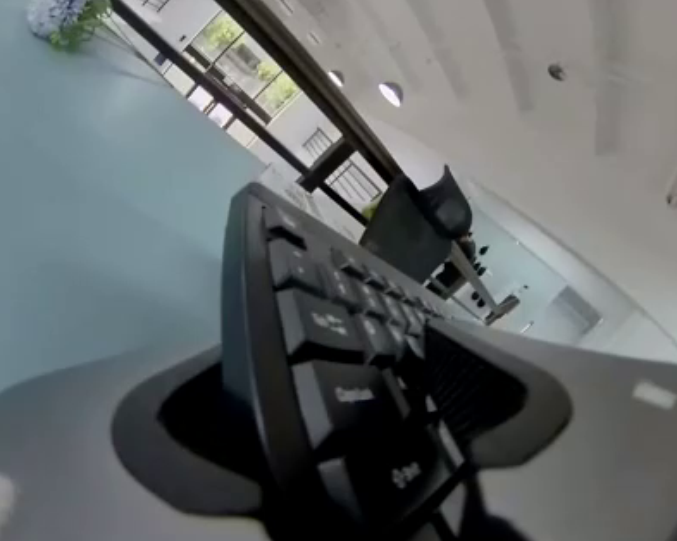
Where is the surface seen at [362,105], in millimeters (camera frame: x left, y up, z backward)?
(-598, 4020, -5483)

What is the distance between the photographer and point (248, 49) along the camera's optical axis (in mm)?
4178

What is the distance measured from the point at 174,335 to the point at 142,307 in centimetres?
2.5

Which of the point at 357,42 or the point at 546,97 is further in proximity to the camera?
the point at 357,42

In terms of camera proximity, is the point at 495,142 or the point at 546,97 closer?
the point at 546,97

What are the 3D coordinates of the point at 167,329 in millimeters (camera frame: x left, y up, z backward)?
(101, -40, -145)

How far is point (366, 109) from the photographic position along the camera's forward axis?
5.415m

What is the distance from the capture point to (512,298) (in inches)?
101.20

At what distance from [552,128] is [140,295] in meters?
4.373

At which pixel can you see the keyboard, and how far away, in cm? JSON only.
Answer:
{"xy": [305, 329], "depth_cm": 8.8}

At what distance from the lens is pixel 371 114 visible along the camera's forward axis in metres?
5.316

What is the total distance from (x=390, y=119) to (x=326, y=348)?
19.437 ft

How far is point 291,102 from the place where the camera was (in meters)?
5.108

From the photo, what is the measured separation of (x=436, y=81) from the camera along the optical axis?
11.793ft

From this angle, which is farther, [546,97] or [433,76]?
[433,76]

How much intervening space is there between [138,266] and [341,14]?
587.7cm

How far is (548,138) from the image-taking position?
109.19 inches

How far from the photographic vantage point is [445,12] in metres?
2.209
